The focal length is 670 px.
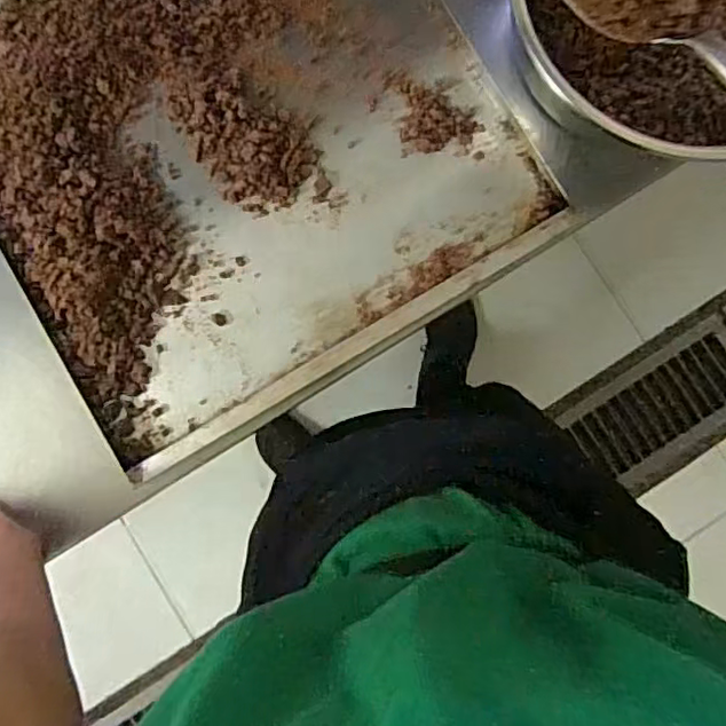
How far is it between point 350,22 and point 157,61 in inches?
8.28

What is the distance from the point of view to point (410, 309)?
66.7 centimetres

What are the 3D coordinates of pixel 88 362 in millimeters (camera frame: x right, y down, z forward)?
(-273, -3, 653)

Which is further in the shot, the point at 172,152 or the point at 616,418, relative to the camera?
the point at 616,418

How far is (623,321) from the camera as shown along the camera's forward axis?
158.0 cm

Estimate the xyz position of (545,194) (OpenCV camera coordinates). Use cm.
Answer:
(18.8, -17.9, 70.1)

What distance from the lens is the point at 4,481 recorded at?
67.0cm

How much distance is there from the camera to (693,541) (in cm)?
179.7

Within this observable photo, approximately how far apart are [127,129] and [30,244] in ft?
0.504

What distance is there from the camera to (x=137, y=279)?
0.662m

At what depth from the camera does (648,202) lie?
162.3 cm

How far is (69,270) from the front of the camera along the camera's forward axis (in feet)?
2.086

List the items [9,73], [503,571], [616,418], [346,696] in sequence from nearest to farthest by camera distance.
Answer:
[346,696]
[503,571]
[9,73]
[616,418]

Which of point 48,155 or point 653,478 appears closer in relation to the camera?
point 48,155

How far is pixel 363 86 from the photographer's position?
0.687 m

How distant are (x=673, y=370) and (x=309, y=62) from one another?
1.277 m

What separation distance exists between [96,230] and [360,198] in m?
0.269

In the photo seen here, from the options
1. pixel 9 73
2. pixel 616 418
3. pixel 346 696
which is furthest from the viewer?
pixel 616 418

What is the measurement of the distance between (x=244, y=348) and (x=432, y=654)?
1.331 feet

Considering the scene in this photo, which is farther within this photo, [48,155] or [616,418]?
[616,418]

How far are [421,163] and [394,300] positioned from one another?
14.8cm

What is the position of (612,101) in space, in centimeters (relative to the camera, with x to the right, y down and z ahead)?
(23.3, -24.9, 62.8)

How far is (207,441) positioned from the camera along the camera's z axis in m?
0.662
